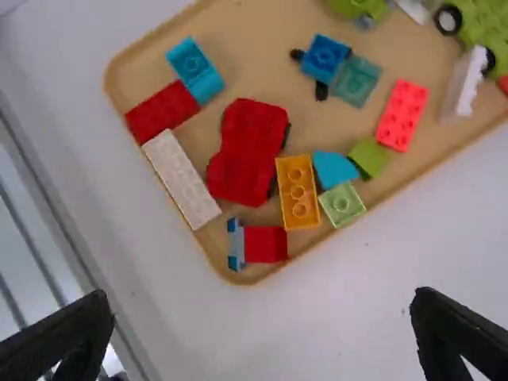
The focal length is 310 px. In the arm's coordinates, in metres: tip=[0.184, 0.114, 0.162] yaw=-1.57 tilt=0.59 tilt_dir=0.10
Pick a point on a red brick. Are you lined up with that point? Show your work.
Red brick: at (402, 115)
Going straight down, the gripper lands at: (275, 259)
Offset right in the picture ≈ 0.119 m
Offset up in the picture ≈ 0.131 m
Picture right, in the arm's axes = (cos(yaw), sin(yaw)) = (cos(-1.57), sin(-1.57)) = (0.001, -1.000)
Picture up, in the arm's axes = (-sin(yaw), cos(yaw)) = (1.000, 0.001)
Move = offset right * picture right + offset up * picture up = 0.119 * (0.001, -1.000) + 0.131 * (1.000, 0.001) = (0.131, -0.119) m
New position = tip + move = (0.184, 0.114) + (0.131, -0.119) = (0.315, -0.005) m
Distance to move = sqrt(0.131^2 + (-0.119)^2) = 0.177 m
Lined up (within 0.02 m)? 0.177 >= 0.02, so no
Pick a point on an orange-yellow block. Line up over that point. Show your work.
Orange-yellow block: at (298, 192)
Going straight down, the gripper lands at: (275, 259)
Offset right in the picture ≈ 0.021 m
Offset up in the picture ≈ 0.058 m
Picture right, in the arm's axes = (cos(yaw), sin(yaw)) = (cos(-1.57), sin(-1.57)) = (0.001, -1.000)
Picture up, in the arm's axes = (-sin(yaw), cos(yaw)) = (1.000, 0.001)
Move = offset right * picture right + offset up * picture up = 0.021 * (0.001, -1.000) + 0.058 * (1.000, 0.001) = (0.058, -0.021) m
New position = tip + move = (0.184, 0.114) + (0.058, -0.021) = (0.242, 0.093) m
Distance to move = sqrt(0.058^2 + (-0.021)^2) = 0.062 m
Already lined up (within 0.02 m)? 0.062 >= 0.02, so no
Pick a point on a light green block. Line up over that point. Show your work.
Light green block: at (342, 204)
Going straight down, the gripper lands at: (275, 259)
Offset right in the picture ≈ 0.059 m
Offset up in the picture ≈ 0.047 m
Picture right, in the arm's axes = (cos(yaw), sin(yaw)) = (cos(-1.57), sin(-1.57)) = (0.001, -1.000)
Picture up, in the arm's axes = (-sin(yaw), cos(yaw)) = (1.000, 0.001)
Move = offset right * picture right + offset up * picture up = 0.059 * (0.001, -1.000) + 0.047 * (1.000, 0.001) = (0.047, -0.059) m
New position = tip + move = (0.184, 0.114) + (0.047, -0.059) = (0.231, 0.055) m
Distance to move = sqrt(0.047^2 + (-0.059)^2) = 0.075 m
Already lined up (within 0.02 m)? 0.075 >= 0.02, so no
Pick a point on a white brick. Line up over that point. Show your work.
White brick: at (181, 179)
Going straight down, the gripper lands at: (275, 259)
Offset right in the picture ≈ -0.089 m
Offset up in the picture ≈ 0.073 m
Picture right, in the arm's axes = (cos(yaw), sin(yaw)) = (cos(-1.57), sin(-1.57)) = (0.001, -1.000)
Picture up, in the arm's axes = (-sin(yaw), cos(yaw)) = (1.000, 0.001)
Move = offset right * picture right + offset up * picture up = -0.089 * (0.001, -1.000) + 0.073 * (1.000, 0.001) = (0.073, 0.089) m
New position = tip + move = (0.184, 0.114) + (0.073, 0.089) = (0.257, 0.203) m
Distance to move = sqrt(0.073^2 + 0.089^2) = 0.115 m
Already lined up (within 0.02 m)? 0.115 >= 0.02, so no
